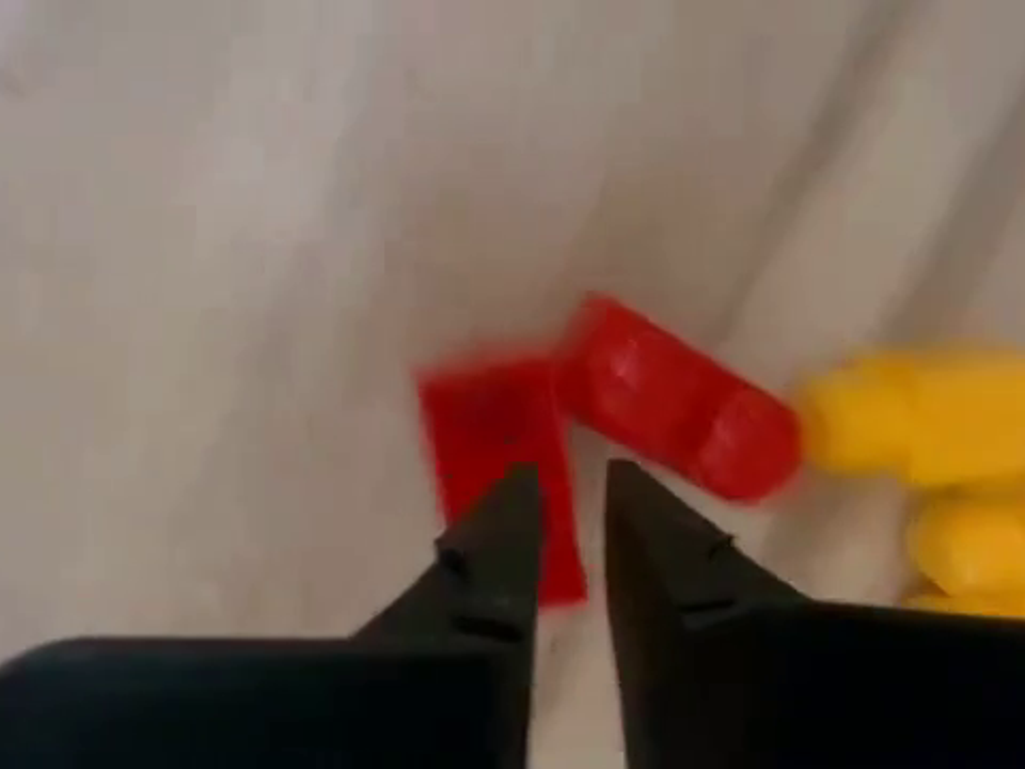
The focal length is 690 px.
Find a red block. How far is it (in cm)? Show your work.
Position in the image: (648, 391)
Edge pixels: (566, 340), (789, 478)
Size in the image = sqrt((789 - 566)**2 + (478 - 340)**2) = 262 px
Actual size ~ 6.4 cm
Distance from the camera = focal length * actual size / size in the image = 690 * 6.4 / 262 = 16.9 cm
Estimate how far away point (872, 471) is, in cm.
18.6
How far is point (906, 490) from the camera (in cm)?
20.6
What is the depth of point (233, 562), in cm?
19.5
